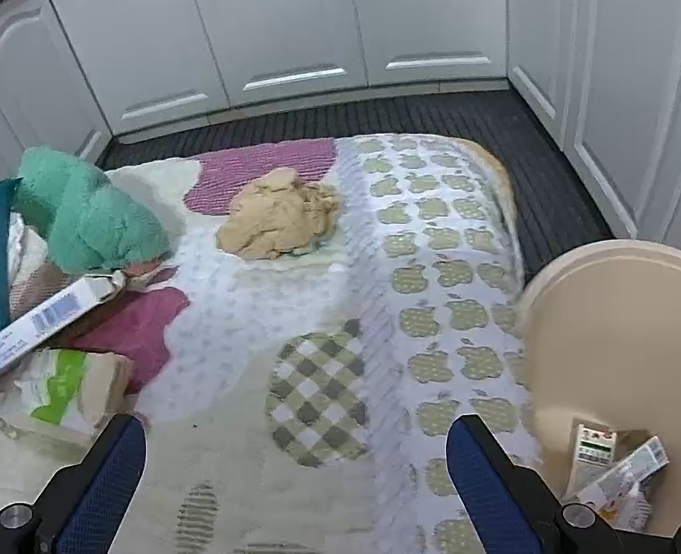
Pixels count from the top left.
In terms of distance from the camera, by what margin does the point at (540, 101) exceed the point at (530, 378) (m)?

About 0.925 m.

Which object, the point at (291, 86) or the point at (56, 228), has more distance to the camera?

The point at (291, 86).

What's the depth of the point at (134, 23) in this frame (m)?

About 1.170 m.

